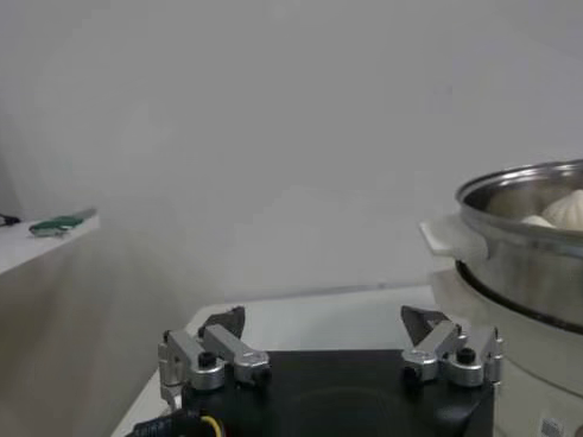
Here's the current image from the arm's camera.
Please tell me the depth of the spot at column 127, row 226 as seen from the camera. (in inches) I'd say 28.6 inches.
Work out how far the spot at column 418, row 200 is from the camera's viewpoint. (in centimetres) I'd say 65.7 centimetres.
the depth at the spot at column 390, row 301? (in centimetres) Approximately 65.0 centimetres.
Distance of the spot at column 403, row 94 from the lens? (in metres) Its depth is about 0.615 metres.
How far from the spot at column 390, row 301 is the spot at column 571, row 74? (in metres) approx 0.451 metres
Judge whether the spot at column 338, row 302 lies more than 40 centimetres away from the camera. yes
